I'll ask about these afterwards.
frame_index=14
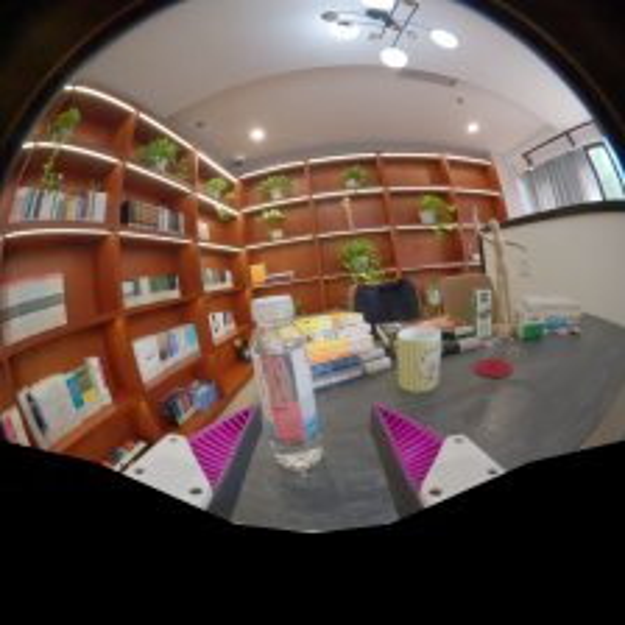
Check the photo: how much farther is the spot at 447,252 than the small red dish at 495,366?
Roughly 2.00 meters.
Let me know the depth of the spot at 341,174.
Roughly 2.39 meters.
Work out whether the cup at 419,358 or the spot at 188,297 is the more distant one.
The spot at 188,297.
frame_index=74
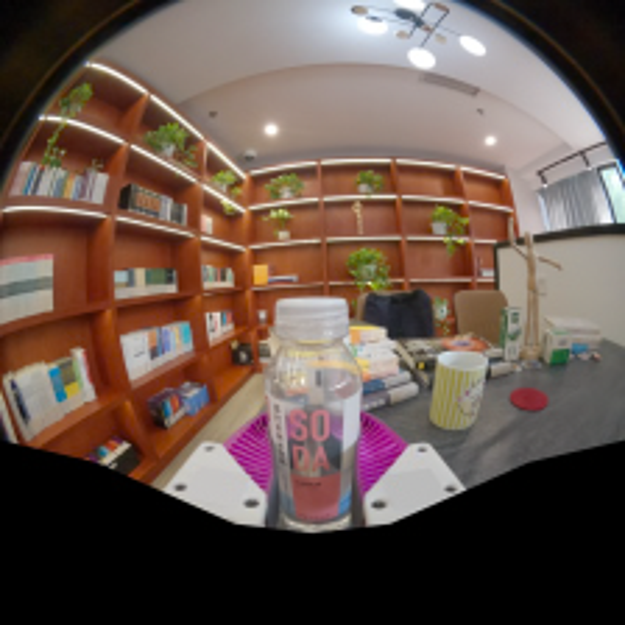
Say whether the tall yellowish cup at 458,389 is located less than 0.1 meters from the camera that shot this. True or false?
False.
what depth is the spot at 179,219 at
Roughly 1.50 meters.
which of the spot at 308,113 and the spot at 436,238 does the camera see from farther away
The spot at 436,238.
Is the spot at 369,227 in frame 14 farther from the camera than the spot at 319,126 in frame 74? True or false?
True.
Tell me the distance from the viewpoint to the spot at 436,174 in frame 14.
Roughly 2.25 meters.
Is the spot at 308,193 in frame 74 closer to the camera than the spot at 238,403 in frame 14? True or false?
False.
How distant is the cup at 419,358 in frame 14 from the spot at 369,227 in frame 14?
Roughly 2.26 meters.
